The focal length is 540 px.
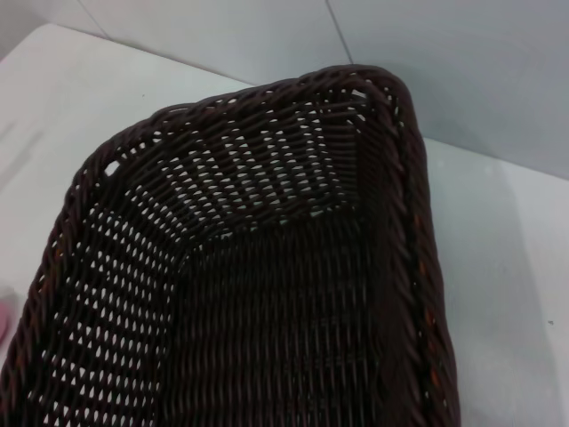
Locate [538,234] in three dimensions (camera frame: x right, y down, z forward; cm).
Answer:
(13.8, 1.1, 30.3)

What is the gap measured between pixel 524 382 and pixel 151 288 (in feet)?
0.75

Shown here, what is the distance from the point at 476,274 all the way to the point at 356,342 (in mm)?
78

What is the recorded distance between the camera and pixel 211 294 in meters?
0.36

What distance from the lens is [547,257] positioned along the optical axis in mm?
295

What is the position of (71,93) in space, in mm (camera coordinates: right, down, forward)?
(-231, -128, 574)

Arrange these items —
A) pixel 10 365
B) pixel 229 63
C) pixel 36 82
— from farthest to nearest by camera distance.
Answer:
pixel 36 82 > pixel 229 63 > pixel 10 365

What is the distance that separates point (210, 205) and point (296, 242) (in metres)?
0.06

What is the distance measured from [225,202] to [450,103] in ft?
0.51

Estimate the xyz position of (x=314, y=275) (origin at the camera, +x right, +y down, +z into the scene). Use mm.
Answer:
(15, 38, 336)

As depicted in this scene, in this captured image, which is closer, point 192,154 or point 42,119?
point 192,154

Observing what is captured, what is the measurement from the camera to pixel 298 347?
313mm

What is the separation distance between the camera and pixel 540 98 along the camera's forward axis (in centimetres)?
26.3

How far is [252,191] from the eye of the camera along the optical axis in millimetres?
356

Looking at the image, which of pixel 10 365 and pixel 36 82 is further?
pixel 36 82

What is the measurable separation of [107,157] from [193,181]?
0.178ft

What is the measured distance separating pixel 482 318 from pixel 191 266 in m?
0.19

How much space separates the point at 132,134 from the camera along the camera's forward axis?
1.086 feet

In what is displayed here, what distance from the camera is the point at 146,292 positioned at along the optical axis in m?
0.35

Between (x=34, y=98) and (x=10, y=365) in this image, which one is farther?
(x=34, y=98)

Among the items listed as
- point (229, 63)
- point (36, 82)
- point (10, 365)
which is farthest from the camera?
point (36, 82)

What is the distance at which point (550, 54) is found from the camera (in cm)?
23.6

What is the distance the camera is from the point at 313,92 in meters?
0.29
